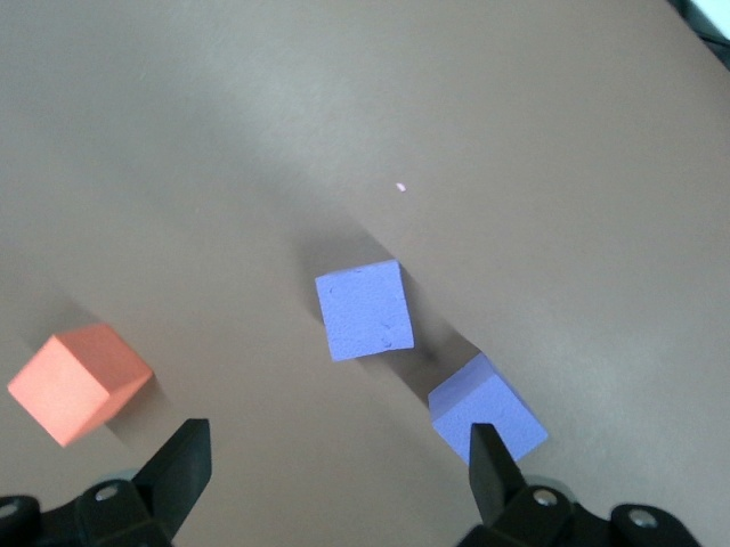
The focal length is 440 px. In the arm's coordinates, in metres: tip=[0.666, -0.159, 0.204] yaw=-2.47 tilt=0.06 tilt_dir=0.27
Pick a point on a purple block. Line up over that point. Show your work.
Purple block: pixel (487, 407)
Where the gripper would land: (366, 354)
Error right in the picture ≈ 0.083 m
Error up in the picture ≈ -0.038 m
Picture right, in the arm's axes = (cos(yaw), sin(yaw)) = (cos(-2.47), sin(-2.47)) = (-0.783, -0.622)
Picture up, in the arm's axes = (-sin(yaw), cos(yaw)) = (0.622, -0.783)
Move = error right × picture right + error up × picture up = 0.083 × (-0.783, -0.622) + (-0.038) × (0.622, -0.783) = (-0.089, -0.022) m
Target = tip + move = (0.666, -0.159) + (-0.089, -0.022) = (0.577, -0.181) m
Distance to move = √((-0.089)² + (-0.022)²) = 0.092 m
Already lined up (within 0.02 m)? 0.092 ≥ 0.02, so no
